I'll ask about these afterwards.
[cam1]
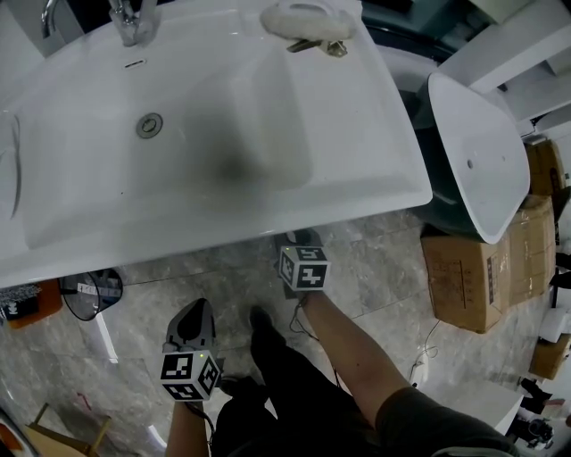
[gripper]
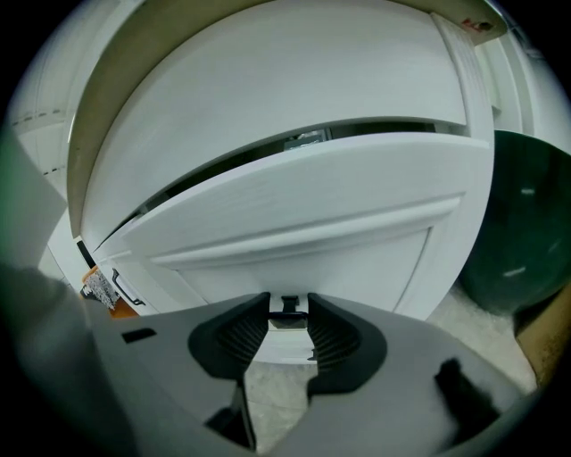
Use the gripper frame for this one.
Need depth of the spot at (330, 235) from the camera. 0.076 m
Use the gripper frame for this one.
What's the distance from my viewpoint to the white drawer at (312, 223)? 0.080 m
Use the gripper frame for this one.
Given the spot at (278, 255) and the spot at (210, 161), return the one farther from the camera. the spot at (278, 255)
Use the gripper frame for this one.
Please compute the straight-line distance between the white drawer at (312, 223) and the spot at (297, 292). 0.062 m
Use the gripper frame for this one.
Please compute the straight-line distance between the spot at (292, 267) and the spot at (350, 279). 0.047 m
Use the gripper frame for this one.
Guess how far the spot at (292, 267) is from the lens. 0.097 m
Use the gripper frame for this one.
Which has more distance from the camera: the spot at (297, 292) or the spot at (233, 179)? the spot at (297, 292)
